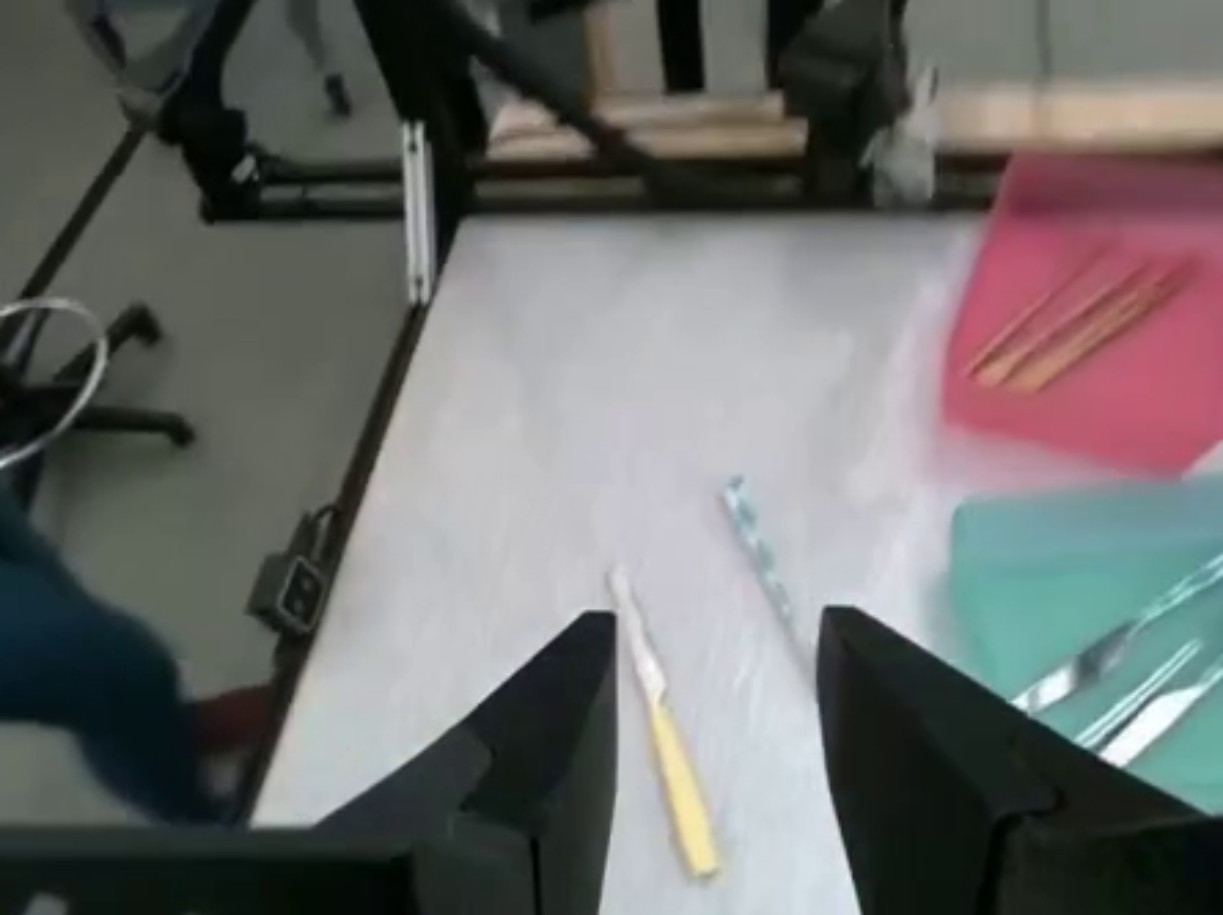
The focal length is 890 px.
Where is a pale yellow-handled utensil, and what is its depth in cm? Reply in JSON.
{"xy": [685, 800], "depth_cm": 54.3}
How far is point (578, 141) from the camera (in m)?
0.879
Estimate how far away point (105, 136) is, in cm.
244.3
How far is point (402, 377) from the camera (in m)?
0.768
